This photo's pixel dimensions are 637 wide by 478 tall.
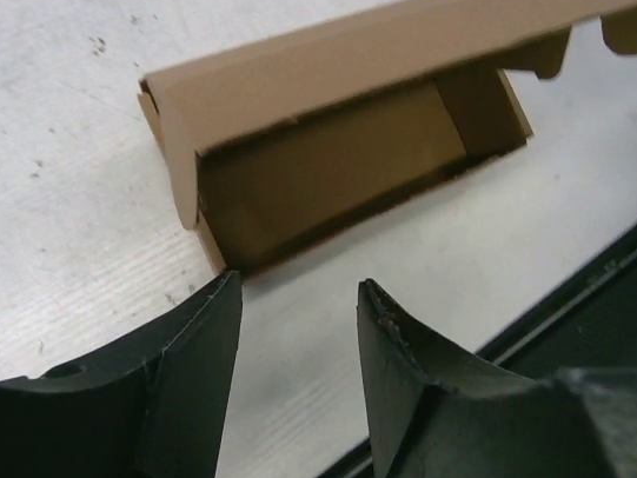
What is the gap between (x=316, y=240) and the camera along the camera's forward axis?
0.846 ft

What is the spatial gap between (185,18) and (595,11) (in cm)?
21.5

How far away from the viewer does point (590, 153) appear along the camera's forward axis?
315 millimetres

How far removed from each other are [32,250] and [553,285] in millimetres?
300

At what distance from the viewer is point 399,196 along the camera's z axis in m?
0.279

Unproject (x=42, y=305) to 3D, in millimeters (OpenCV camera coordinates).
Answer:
(-138, 33, 228)

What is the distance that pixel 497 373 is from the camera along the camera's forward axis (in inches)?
2.96

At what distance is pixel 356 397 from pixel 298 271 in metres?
0.075

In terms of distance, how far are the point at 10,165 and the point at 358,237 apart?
19.1cm

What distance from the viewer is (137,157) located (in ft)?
0.825

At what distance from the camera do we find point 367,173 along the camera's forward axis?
27.7 centimetres

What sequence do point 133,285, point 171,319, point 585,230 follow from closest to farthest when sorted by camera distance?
point 171,319
point 133,285
point 585,230

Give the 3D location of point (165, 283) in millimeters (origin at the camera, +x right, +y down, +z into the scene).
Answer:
(-81, 23, 243)

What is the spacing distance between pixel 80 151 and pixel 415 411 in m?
0.239

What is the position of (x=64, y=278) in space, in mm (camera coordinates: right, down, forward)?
(-129, 20, 233)

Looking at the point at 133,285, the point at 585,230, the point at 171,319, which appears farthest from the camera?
the point at 585,230

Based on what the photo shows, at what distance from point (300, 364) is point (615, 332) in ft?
0.665

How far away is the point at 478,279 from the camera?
28.1 cm

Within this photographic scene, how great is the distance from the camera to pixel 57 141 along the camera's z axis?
24.4cm

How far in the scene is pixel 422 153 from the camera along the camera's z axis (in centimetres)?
28.7

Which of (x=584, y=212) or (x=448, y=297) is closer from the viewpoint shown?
(x=448, y=297)

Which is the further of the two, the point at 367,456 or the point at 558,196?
the point at 558,196
